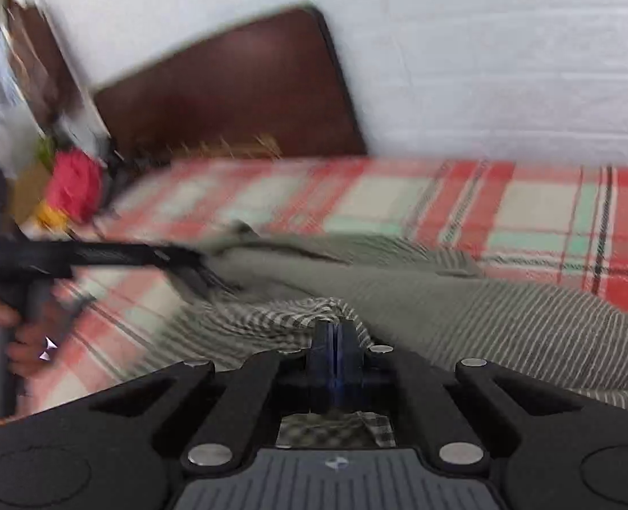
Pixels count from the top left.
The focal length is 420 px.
- camera distance difference point (15, 100) vs point (114, 44): 42.4 cm
- point (425, 495) distance from lens: 4.9 cm
- more distant: point (462, 159) or point (185, 425): point (462, 159)
- point (245, 51) distance from viewpoint: 62.6 cm
- point (161, 99) range from camera: 84.9 cm
- range point (185, 425) to point (15, 100): 175.0 cm
